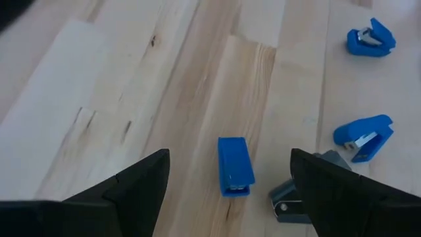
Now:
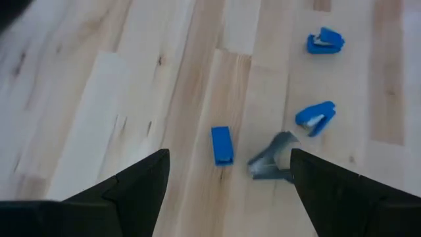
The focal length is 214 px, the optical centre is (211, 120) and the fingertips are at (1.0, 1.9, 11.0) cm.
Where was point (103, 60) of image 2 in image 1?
[73, 30]
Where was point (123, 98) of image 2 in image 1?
[93, 84]
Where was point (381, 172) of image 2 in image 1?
out of view
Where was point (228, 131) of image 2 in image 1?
[244, 144]
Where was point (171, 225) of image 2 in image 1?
out of view
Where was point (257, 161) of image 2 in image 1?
[283, 194]
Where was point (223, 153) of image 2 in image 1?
[238, 177]
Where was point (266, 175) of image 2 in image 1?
[296, 216]
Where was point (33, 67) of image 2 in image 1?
out of view
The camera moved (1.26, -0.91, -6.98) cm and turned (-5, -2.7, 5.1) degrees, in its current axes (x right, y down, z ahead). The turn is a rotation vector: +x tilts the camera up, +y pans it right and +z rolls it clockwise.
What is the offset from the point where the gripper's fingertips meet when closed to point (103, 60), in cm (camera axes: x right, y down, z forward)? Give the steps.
Same point in image 1: (73, 30)
Lens distortion: small
With the camera's turn undone = (73, 30) rotated by (5, 2.7, -5.1) degrees = (74, 23)
Parallax in y = 23 - 60 = -37 px
Pixels from centre = 23 - 120 = -97 px
Depth = (focal length * move down - pixels from centre * move ahead) / parallax = (214 * (-0.91) - (-97) * (-6.98)) / (-37) = (-194.74 - 677.06) / (-37) = -871.8 / (-37) = 23.6 cm
Right of the camera ~ -12.1 cm
Down from the camera ~ -6.7 cm
From the fingertips = (right, down, depth) - fingertips = (-12.1, -6.7, 23.6) - (1.0, 1.9, 11.0) = (-13.1, -8.6, 12.6) cm
Would the fingertips close on that exact spot? no
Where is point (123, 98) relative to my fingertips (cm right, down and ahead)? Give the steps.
Same point in image 1: (93, 84)
Lens distortion: small
With the camera's turn undone = (93, 84) rotated by (5, 2.7, -5.1) degrees = (101, 76)
Parallax in x = 101 - 123 = -22 px
Pixels from centre = 101 - 211 = -110 px
Depth = (focal length * move right - pixels from centre * move ahead) / parallax = (214 * 1.26 - (-110) * (-6.98)) / (-22) = (269.64 - 767.8) / (-22) = -498.16 / (-22) = 22.6 cm
Right of the camera = (x - centre x) * depth / focal length = (123 - 211) * 22.6 / 214 = -9.3 cm
Down from the camera = (y - centre y) * depth / focal length = (98 - 120) * 22.6 / 214 = -2.3 cm
From the fingertips = (right, down, depth) - fingertips = (-9.3, -2.3, 22.6) - (1.0, 1.9, 11.0) = (-10.3, -4.2, 11.6) cm
Would the fingertips close on that exact spot? no
